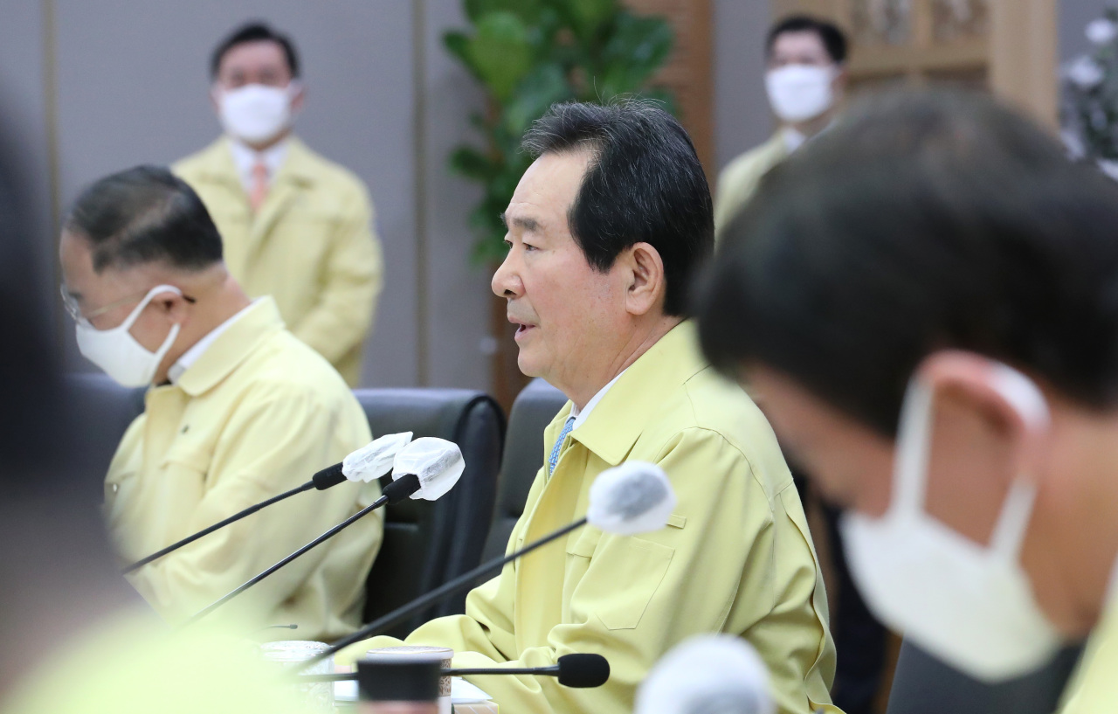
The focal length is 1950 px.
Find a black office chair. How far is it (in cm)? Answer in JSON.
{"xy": [406, 525], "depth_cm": 293.5}
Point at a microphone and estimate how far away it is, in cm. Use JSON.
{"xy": [605, 510], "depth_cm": 168.5}
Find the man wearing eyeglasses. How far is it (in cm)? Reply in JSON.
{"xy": [211, 415], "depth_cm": 294.3}
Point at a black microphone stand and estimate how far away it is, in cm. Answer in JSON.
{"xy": [442, 592], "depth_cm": 172.8}
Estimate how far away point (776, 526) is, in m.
2.139
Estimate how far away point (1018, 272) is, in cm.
133.2
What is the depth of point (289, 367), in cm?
295.9
